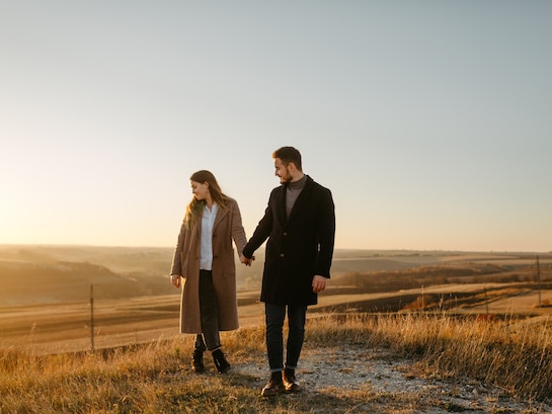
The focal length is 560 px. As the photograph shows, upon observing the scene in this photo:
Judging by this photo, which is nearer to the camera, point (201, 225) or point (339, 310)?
point (201, 225)

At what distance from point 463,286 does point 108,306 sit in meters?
35.9

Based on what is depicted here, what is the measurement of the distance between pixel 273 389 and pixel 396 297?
154ft

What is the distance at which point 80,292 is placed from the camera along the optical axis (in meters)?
54.2

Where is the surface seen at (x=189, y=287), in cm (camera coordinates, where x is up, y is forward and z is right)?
(-85, 588, -91)

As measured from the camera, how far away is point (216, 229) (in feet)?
19.2

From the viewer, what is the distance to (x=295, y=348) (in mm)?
4896

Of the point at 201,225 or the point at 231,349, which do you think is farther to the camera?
the point at 231,349

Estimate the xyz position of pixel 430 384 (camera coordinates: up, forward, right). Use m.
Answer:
(-1.77, 5.50, 1.54)

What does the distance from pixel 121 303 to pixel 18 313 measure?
9.67 m

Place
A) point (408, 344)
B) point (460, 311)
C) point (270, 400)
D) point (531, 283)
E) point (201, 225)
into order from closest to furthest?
point (270, 400), point (201, 225), point (408, 344), point (460, 311), point (531, 283)

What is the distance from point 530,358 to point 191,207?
419 cm

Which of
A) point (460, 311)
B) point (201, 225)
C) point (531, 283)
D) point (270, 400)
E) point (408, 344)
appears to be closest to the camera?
point (270, 400)

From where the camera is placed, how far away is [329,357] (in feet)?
22.3

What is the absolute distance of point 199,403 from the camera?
471 centimetres

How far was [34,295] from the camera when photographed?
51.2 m

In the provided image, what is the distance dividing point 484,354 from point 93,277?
58017 mm

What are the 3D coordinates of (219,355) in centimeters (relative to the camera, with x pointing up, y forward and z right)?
(-159, 595, -61)

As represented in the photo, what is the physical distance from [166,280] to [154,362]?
58.8 metres

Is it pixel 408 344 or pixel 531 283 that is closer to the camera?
pixel 408 344

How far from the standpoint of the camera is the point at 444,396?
5078 millimetres

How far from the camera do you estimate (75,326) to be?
3234 cm

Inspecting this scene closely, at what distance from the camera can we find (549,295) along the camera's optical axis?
4575 centimetres
